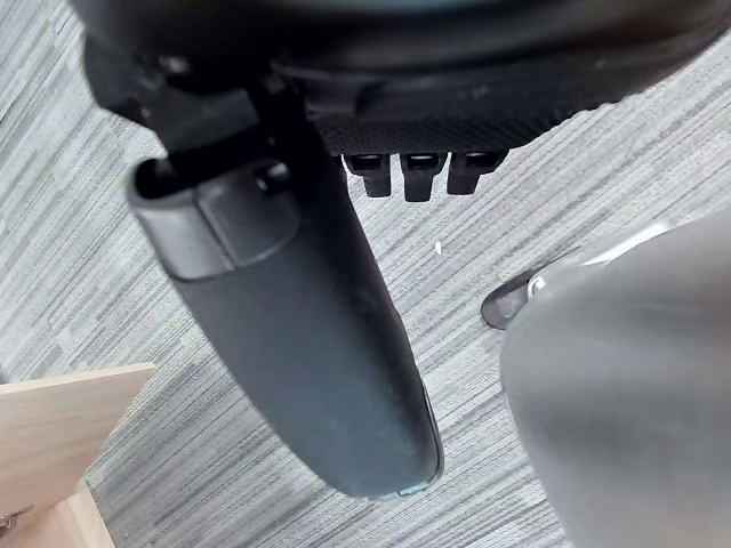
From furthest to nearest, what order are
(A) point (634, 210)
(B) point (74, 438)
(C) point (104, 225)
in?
1. (C) point (104, 225)
2. (B) point (74, 438)
3. (A) point (634, 210)

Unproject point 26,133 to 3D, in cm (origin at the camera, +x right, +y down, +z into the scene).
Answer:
(-100.4, -41.9, 97.5)

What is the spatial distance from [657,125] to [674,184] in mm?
92

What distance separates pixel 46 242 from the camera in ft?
3.011

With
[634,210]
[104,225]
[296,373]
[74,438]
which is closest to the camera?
[296,373]

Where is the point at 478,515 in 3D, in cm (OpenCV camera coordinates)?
(17.0, 38.7, 56.1)

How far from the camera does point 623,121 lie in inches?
20.43

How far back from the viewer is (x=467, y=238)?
58.5 centimetres

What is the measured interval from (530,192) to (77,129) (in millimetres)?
1125

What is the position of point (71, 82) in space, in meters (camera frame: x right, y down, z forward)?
(-0.826, -0.533, 0.925)

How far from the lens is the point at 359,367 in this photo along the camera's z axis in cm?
6.0

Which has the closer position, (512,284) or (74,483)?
(512,284)

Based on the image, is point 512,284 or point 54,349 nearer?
point 512,284

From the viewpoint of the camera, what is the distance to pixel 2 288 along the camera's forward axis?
3.185 ft

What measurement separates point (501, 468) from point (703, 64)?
26.82 inches

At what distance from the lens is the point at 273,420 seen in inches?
2.47

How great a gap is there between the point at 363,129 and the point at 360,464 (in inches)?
2.52

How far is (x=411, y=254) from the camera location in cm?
61.3

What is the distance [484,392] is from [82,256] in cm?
99.9

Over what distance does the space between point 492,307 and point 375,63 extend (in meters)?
0.553

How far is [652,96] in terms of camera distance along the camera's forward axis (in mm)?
509

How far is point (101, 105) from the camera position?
0.049 meters

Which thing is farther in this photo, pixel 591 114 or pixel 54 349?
pixel 54 349
